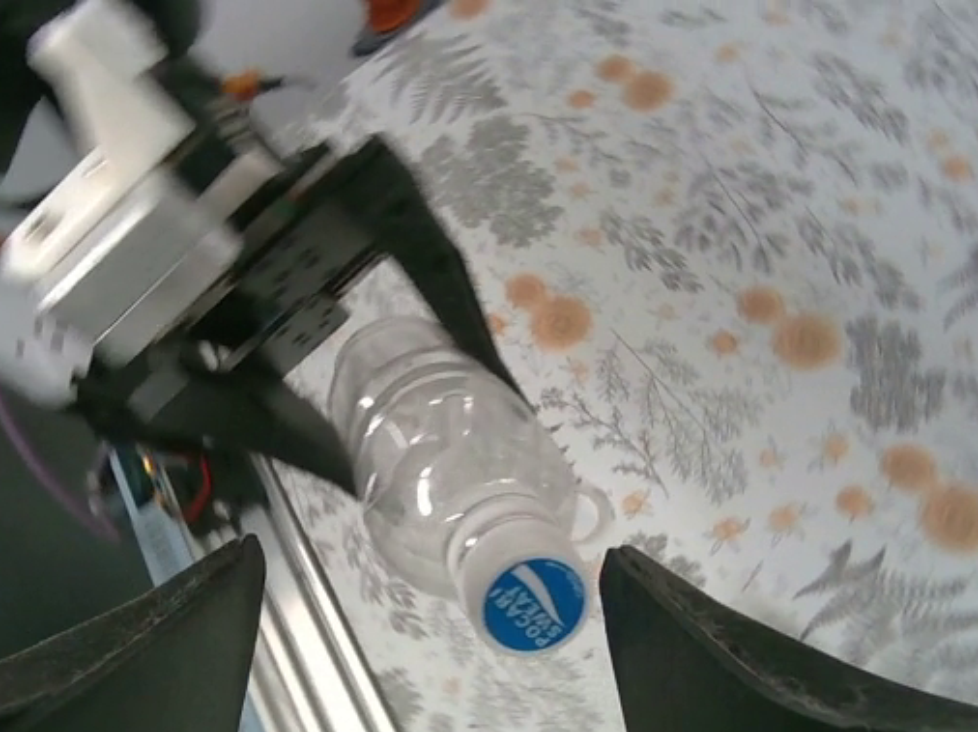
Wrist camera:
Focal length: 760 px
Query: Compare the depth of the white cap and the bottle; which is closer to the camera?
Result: The white cap
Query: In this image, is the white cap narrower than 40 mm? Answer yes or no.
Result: Yes
